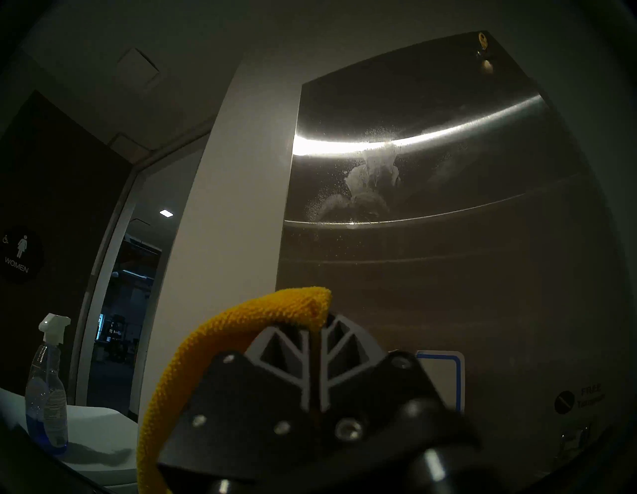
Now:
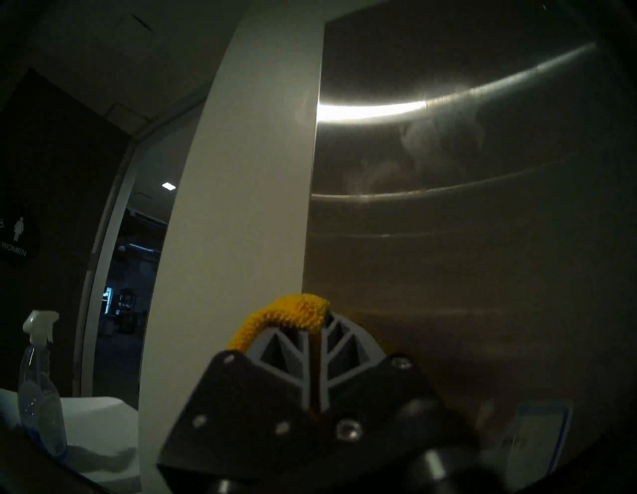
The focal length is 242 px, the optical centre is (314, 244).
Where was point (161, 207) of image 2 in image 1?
[157, 234]
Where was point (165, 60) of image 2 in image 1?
[167, 96]
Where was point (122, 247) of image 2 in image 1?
[115, 273]
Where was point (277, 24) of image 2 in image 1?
[268, 76]
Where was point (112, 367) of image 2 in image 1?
[103, 392]
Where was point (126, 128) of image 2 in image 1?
[128, 157]
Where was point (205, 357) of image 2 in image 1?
hidden
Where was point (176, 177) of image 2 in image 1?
[175, 204]
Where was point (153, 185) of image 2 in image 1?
[152, 212]
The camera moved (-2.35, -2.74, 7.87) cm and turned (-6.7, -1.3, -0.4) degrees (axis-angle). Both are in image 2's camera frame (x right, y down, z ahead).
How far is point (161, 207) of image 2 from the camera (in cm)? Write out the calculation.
In image 1: (157, 234)
Lens distortion: too large to triangulate
Estimated depth ≈ 330.9 cm
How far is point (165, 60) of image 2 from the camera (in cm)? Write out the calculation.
In image 1: (167, 96)
Lens distortion: too large to triangulate
Estimated depth ≈ 124.3 cm
